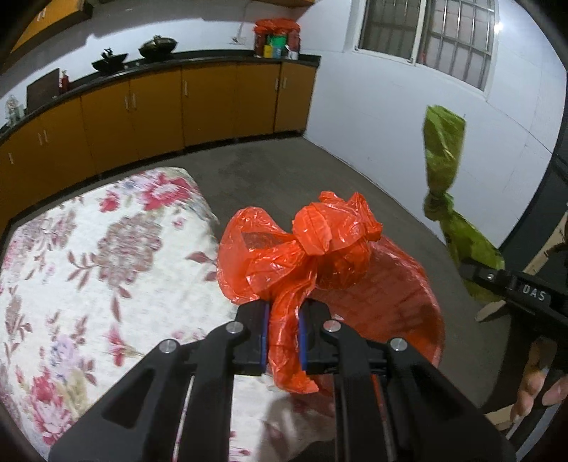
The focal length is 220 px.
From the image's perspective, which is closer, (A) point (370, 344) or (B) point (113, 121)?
(A) point (370, 344)

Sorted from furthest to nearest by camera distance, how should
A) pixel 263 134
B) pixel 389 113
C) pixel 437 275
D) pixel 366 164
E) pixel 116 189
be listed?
pixel 263 134, pixel 366 164, pixel 389 113, pixel 437 275, pixel 116 189

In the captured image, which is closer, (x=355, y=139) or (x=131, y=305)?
(x=131, y=305)

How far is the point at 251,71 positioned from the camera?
52.47 inches

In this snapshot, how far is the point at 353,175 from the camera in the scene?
1.599m

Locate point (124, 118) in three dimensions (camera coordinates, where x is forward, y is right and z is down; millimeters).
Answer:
(1054, -1093, -787)

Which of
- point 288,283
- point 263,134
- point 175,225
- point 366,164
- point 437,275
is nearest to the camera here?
point 288,283

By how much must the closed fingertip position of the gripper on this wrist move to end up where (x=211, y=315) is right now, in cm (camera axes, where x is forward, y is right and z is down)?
(9.7, -8.2, 6.1)

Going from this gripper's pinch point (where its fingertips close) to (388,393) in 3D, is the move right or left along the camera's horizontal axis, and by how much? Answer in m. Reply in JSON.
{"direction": "right", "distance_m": 0.036}

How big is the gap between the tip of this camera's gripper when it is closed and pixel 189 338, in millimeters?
151

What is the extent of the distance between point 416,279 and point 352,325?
19.3cm

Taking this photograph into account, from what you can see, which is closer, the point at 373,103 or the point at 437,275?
the point at 437,275

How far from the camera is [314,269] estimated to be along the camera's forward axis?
103 millimetres

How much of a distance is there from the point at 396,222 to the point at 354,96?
1.017 metres

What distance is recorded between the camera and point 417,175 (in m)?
1.203

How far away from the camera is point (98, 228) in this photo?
292mm

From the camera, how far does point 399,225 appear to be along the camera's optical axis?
122.3 cm

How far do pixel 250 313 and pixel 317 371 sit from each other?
3.9cm

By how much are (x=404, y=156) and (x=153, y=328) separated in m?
1.549

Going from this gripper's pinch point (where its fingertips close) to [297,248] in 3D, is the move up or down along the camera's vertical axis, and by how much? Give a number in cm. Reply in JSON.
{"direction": "up", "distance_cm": 2.7}

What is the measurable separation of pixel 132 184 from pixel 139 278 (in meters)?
0.251

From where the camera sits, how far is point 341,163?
1.727 metres

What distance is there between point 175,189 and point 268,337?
15.45 inches

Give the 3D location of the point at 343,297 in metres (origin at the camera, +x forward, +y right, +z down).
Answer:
(0.427, 0.126, 0.136)

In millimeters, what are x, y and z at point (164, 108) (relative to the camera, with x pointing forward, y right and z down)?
(1195, -838, -873)

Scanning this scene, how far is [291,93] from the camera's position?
163.5 centimetres

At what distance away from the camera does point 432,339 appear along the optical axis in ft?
0.772
